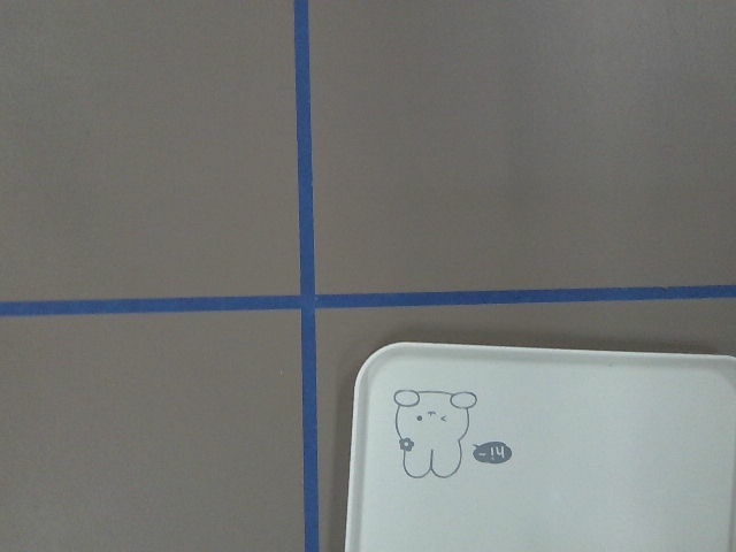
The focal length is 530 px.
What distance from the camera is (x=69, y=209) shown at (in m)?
0.36

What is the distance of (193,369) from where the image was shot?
0.36 metres

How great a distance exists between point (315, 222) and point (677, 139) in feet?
0.92

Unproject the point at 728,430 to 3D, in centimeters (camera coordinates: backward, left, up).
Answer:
(-39.9, -27.0, -11.4)

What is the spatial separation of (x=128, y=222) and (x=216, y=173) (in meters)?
0.07

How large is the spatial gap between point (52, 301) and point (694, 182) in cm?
46.8

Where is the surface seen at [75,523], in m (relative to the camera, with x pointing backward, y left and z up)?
(-0.356, 0.196, -0.164)

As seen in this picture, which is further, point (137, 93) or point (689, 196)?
point (689, 196)

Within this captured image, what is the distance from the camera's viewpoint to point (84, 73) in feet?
1.17

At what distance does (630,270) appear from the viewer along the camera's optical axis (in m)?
0.40

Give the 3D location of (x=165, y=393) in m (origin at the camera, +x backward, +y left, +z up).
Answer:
(-0.362, 0.138, -0.078)

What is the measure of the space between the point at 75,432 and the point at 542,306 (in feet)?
1.10

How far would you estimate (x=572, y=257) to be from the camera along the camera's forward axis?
1.291ft

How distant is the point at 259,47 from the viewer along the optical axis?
370 mm

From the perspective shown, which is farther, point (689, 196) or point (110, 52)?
point (689, 196)

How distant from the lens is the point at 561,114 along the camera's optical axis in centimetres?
39.3

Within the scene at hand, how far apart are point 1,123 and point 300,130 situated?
0.20m

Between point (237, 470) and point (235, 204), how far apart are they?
0.18m

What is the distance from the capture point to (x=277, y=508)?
369 mm

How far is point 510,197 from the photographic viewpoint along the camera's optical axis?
1.275 feet
